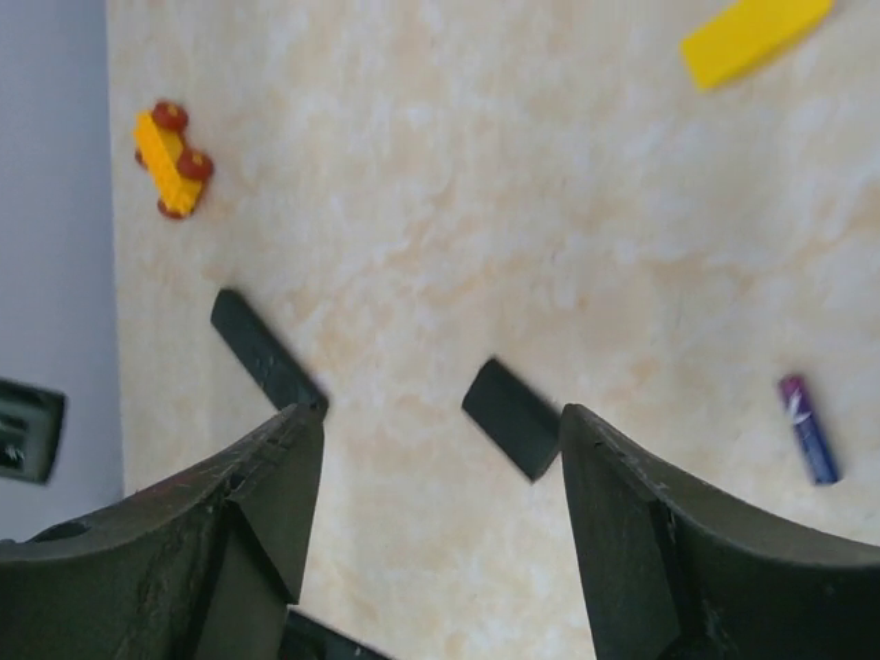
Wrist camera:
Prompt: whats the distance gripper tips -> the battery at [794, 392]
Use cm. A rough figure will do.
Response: 17

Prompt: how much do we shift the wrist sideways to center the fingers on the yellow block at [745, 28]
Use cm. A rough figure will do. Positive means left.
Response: -12

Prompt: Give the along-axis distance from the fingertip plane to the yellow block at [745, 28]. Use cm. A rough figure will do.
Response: 17

